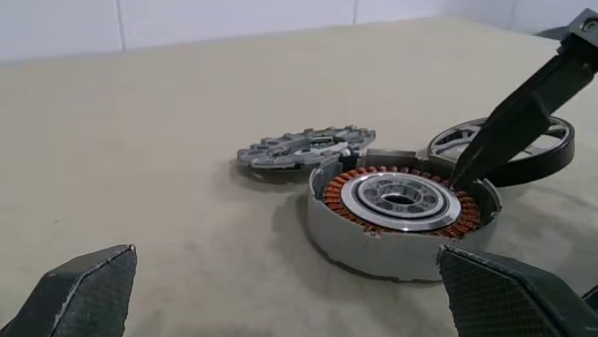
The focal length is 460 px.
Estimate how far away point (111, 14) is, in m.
0.567
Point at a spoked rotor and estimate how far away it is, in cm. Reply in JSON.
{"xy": [559, 150], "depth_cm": 22.6}
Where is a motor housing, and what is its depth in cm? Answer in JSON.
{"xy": [403, 215], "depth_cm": 20.9}
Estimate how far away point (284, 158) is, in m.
0.268
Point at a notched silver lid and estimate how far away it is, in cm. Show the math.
Pixel: (304, 148)
Edges: (238, 163), (374, 134)
Size in pixels = √((374 − 238)² + (163 − 134)²) = 139 px
Actual size ≈ 8.5 cm
Depth = focal length × actual size / size in pixels = 460 × 8.5 / 139 = 28.1 cm
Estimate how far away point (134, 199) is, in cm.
25.7
